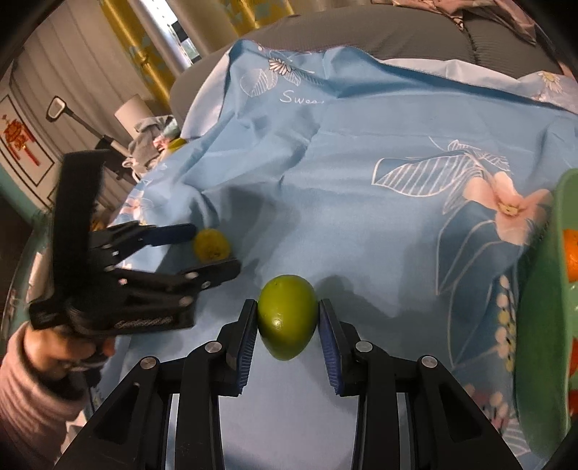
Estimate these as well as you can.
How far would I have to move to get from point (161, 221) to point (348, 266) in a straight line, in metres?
Just about 0.246 m.
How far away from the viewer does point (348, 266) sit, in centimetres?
Somewhere near 16.1 cm.
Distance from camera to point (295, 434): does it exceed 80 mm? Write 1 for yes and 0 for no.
1
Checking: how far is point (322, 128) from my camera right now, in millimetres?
Approximately 277 mm.
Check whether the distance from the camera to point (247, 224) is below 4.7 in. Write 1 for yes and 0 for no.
0
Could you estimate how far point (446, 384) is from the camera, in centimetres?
Estimated at 5.0 cm.
